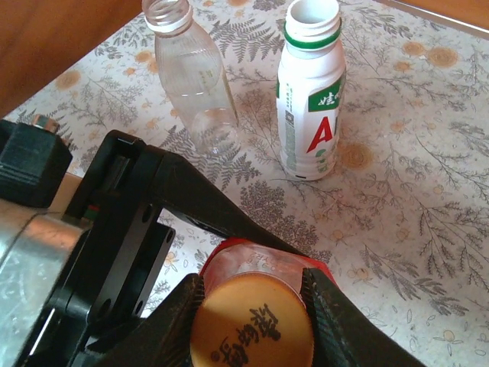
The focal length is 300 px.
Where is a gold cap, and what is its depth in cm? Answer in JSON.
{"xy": [253, 328], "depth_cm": 7.0}
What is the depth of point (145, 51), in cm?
52.4
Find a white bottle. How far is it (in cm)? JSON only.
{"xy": [308, 107], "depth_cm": 24.7}
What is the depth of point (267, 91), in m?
0.44
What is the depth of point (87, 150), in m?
0.45
